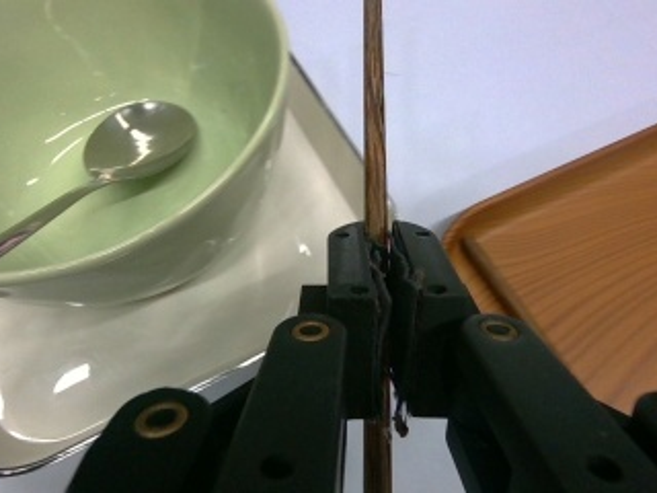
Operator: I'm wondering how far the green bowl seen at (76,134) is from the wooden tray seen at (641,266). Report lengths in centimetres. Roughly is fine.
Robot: 21
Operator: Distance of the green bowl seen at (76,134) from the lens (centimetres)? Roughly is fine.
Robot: 17
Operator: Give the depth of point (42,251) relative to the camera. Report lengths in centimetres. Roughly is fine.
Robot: 16
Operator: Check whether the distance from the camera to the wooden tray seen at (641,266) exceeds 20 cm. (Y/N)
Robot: N.
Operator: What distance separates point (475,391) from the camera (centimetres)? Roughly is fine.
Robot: 7
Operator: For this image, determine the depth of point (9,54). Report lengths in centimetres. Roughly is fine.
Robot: 15
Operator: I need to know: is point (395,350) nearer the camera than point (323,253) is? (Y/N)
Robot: Y.
